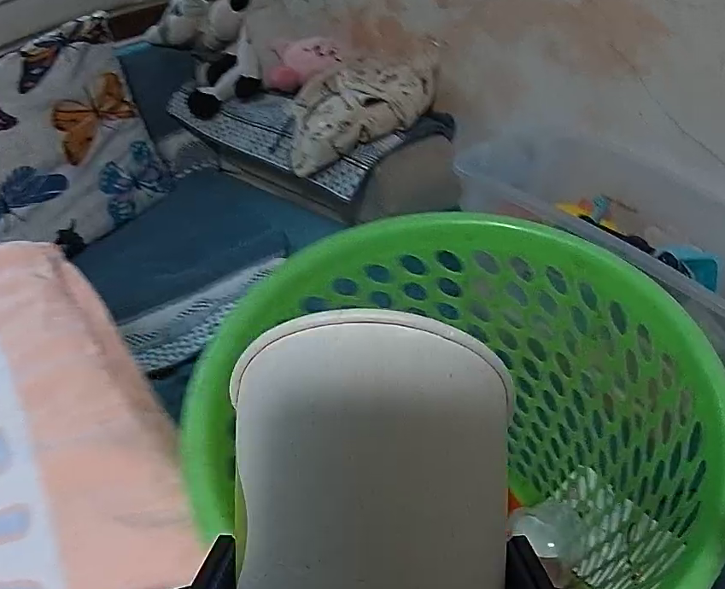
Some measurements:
the spot at 510,315 distance to camera: 35.1 centimetres
the spot at 209,545 distance to camera: 18.2 centimetres
the spot at 139,492 distance to camera: 21.7 centimetres
the spot at 618,354 distance to camera: 29.8 centimetres
the spot at 489,577 distance to camera: 8.7 centimetres
the spot at 683,495 distance to camera: 21.6 centimetres
the spot at 684,14 observed depth: 58.2 centimetres
